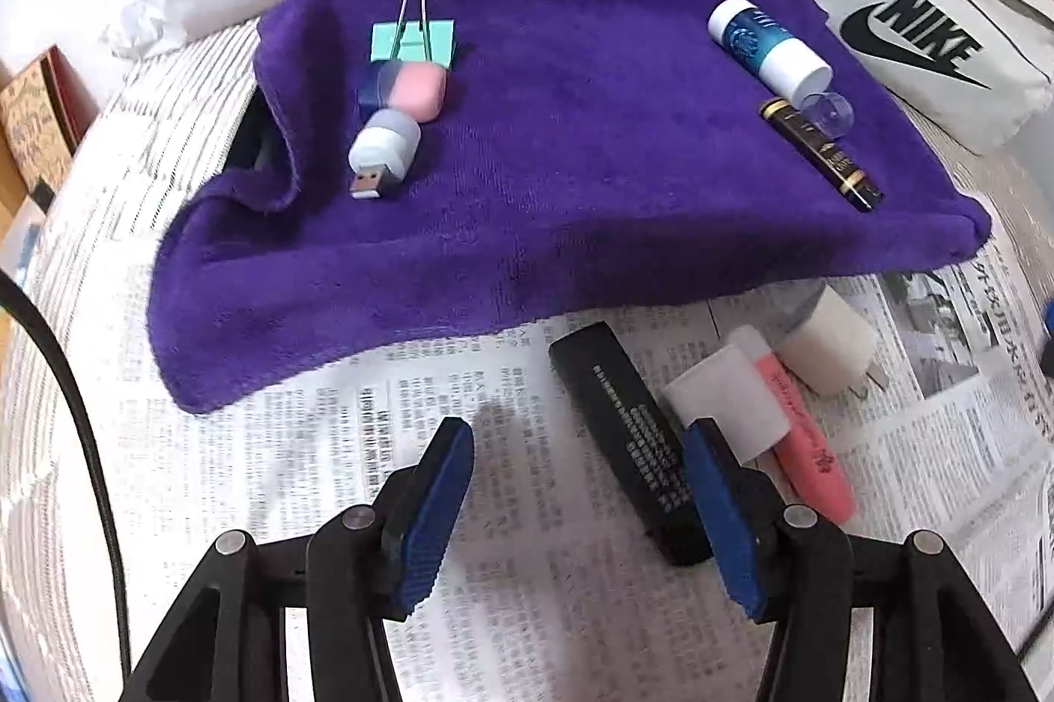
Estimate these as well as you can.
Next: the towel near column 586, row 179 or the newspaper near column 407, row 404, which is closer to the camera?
the newspaper
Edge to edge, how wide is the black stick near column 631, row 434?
2.1 cm
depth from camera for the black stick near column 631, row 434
12.8 cm
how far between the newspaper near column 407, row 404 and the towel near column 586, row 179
10.7 cm
